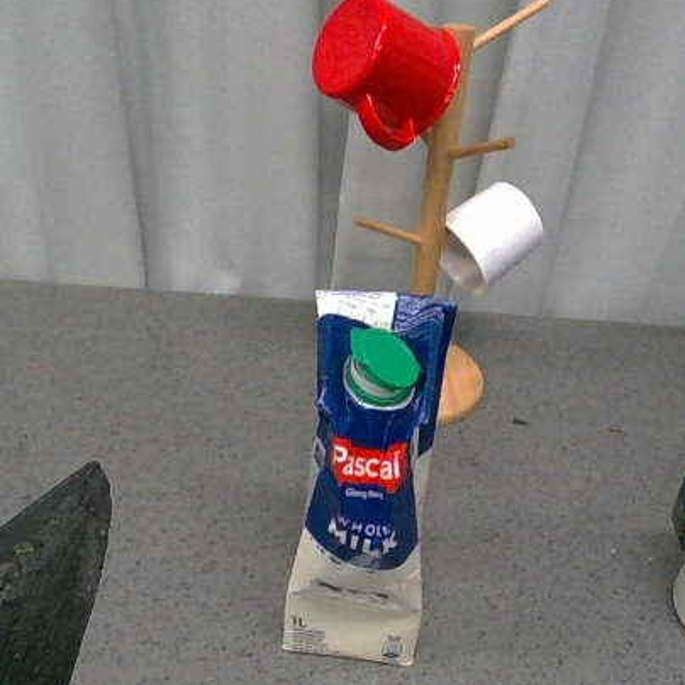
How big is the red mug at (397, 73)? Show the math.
True span: about 9.3 cm
Opposite edges: (332, 12), (441, 114)
Apparent span = sqrt((441 - 332)^2 + (114 - 12)^2) = 149 px
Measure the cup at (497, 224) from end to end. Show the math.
True span: about 9.1 cm
Opposite edges: (446, 271), (528, 198)
Apparent span = sqrt((528 - 446)^2 + (271 - 198)^2) = 110 px
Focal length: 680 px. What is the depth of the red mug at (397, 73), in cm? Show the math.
Depth = focal length * true span / apparent span = 680 * 9.3 / 149 = 42.4 cm
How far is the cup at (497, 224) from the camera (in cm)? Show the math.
Depth = focal length * true span / apparent span = 680 * 9.1 / 110 = 56.3 cm
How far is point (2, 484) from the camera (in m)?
0.473
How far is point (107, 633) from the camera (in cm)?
38.0
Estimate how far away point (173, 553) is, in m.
0.429
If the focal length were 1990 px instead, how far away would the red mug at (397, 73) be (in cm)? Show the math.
Depth = focal length * true span / apparent span = 1990 * 9.3 / 149 = 124.2 cm
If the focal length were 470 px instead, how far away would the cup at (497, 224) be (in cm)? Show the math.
Depth = focal length * true span / apparent span = 470 * 9.1 / 110 = 38.9 cm
